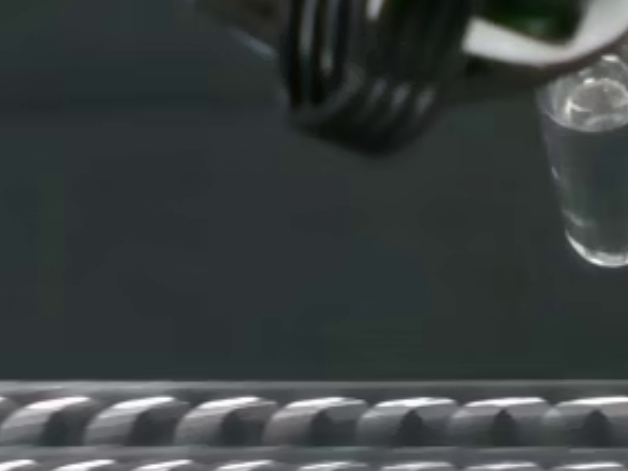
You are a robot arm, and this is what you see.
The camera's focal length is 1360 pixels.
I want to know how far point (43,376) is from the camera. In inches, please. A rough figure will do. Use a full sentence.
The distance from the camera to point (43,376) is 18 inches.
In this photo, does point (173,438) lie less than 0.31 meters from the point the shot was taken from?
no
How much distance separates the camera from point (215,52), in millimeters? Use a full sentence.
From where the picture was taken, point (215,52) is about 554 millimeters away.
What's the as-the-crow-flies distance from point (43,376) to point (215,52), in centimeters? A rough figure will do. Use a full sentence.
In the real scene, point (43,376) and point (215,52) are separated by 16 centimeters, point to point.
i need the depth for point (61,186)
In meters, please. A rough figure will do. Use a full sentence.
Seen from the camera, point (61,186) lies at a depth of 0.52 meters.
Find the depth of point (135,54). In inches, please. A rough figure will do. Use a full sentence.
The depth of point (135,54) is 22 inches.
